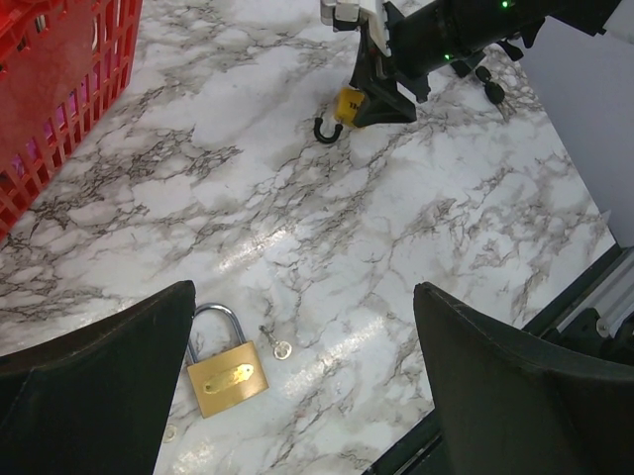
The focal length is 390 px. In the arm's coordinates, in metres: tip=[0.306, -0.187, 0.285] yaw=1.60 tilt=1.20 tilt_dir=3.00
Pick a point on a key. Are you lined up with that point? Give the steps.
Key: at (282, 348)
Going straight down, the gripper lands at: (209, 332)
Error right in the image ≈ 0.077 m
Error up in the image ≈ -0.015 m
Image right, in the arm's axes = (cos(yaw), sin(yaw)) = (cos(1.60), sin(1.60)) = (-0.029, 1.000)
Image up, in the arm's axes = (-sin(yaw), cos(yaw)) = (-1.000, -0.029)
Move = error right · image right + error up · image up = 0.077 · (-0.029, 1.000) + (-0.015) · (-1.000, -0.029) = (0.013, 0.077) m
New position = tip + move = (0.306, -0.187) + (0.013, 0.077) = (0.319, -0.110) m
Distance to move = √(0.013² + 0.077²) = 0.078 m
Lined up (within 0.02 m)? 0.078 ≥ 0.02, so no
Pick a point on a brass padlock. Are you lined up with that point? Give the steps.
Brass padlock: at (228, 378)
Going straight down, the gripper lands at: (209, 332)
Error right in the image ≈ 0.018 m
Error up in the image ≈ -0.044 m
Image right, in the arm's axes = (cos(yaw), sin(yaw)) = (cos(1.60), sin(1.60)) = (-0.029, 1.000)
Image up, in the arm's axes = (-sin(yaw), cos(yaw)) = (-1.000, -0.029)
Move = error right · image right + error up · image up = 0.018 · (-0.029, 1.000) + (-0.044) · (-1.000, -0.029) = (0.043, 0.019) m
New position = tip + move = (0.306, -0.187) + (0.043, 0.019) = (0.349, -0.168) m
Distance to move = √(0.043² + 0.019²) = 0.047 m
Lined up (within 0.02 m)? 0.047 ≥ 0.02, so no
